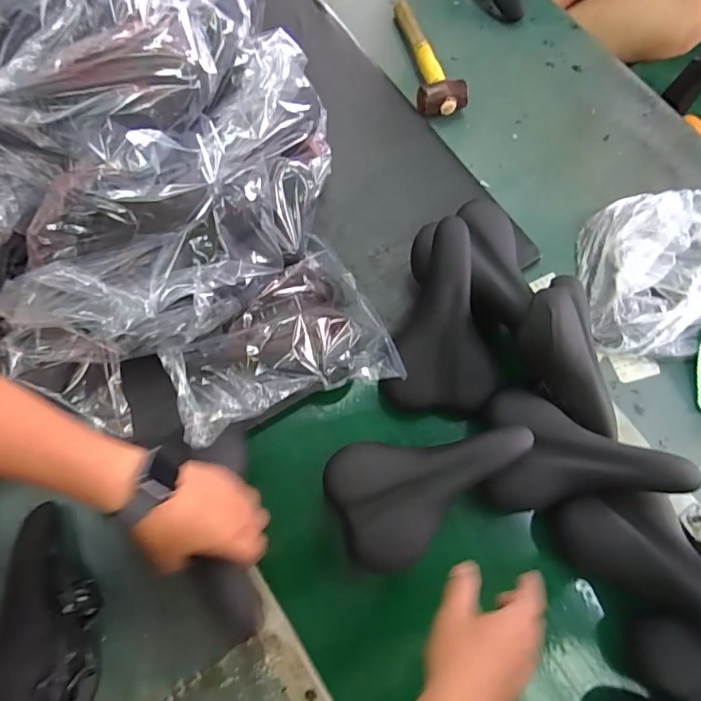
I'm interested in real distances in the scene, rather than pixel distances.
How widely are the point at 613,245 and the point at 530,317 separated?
0.27 m

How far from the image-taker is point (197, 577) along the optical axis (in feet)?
1.69

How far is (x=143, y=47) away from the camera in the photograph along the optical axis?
0.51 meters

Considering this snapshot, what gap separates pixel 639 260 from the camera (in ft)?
2.41

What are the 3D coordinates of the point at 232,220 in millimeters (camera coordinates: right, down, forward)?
(-143, -157, 589)

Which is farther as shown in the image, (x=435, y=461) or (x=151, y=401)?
(x=151, y=401)

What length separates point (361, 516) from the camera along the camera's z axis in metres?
0.57

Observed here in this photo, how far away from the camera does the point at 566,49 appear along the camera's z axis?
0.97 m

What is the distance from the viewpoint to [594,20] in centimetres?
109.1

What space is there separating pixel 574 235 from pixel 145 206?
668mm

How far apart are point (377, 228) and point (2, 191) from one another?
494 mm

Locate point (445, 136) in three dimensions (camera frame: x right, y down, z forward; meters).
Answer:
(0.169, -0.383, 0.889)

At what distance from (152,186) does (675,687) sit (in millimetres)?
798

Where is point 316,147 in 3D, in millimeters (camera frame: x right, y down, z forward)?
(-54, -313, 764)

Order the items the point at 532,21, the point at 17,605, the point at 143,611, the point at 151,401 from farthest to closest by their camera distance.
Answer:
1. the point at 532,21
2. the point at 151,401
3. the point at 143,611
4. the point at 17,605

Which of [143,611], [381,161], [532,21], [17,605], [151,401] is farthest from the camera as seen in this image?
[532,21]

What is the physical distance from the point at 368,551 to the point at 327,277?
0.37m

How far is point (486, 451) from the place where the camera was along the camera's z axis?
0.57m

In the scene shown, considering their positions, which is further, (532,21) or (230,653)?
(532,21)

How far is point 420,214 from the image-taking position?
79.0 cm

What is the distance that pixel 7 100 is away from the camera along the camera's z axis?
48.5 cm

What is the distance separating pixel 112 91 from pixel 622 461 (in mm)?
708

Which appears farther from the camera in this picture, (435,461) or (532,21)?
(532,21)
